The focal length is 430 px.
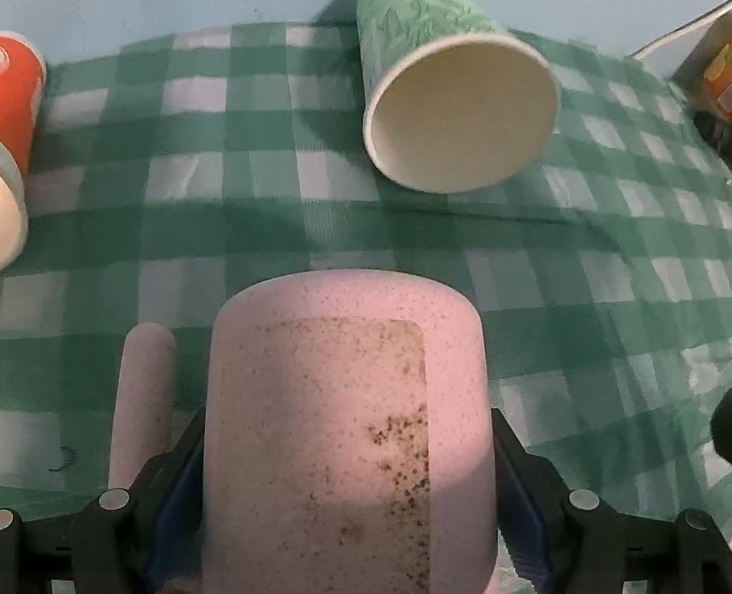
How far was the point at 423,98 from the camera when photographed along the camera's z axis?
0.21m

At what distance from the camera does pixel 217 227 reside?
169 mm

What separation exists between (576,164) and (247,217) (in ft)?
0.66

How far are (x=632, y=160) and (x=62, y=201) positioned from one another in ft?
1.17

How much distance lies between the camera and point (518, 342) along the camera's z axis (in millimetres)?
180

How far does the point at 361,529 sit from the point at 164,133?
0.19 metres

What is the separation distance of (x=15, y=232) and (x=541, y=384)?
232mm

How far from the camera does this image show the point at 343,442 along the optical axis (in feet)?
0.25

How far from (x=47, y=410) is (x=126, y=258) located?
0.231 feet

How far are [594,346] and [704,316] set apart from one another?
119 millimetres

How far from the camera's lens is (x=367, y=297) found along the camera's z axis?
0.296 feet

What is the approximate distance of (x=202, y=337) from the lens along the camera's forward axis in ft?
0.49

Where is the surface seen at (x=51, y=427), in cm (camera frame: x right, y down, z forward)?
(-11.7, 4.9, 12.2)

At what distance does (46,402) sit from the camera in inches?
4.93

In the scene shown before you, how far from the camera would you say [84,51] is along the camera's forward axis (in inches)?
7.61

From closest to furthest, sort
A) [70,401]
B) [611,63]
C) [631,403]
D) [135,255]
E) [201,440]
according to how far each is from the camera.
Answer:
[201,440] < [70,401] < [135,255] < [631,403] < [611,63]

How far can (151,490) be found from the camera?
0.07m

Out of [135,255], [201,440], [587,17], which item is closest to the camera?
[201,440]

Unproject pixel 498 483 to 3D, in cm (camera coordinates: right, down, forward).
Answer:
(3.1, 4.3, 8.9)

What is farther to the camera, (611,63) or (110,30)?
(611,63)

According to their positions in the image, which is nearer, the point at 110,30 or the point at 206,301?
the point at 206,301

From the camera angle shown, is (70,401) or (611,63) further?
(611,63)

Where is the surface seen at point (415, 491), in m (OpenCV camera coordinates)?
(0.010, 0.037, 0.075)
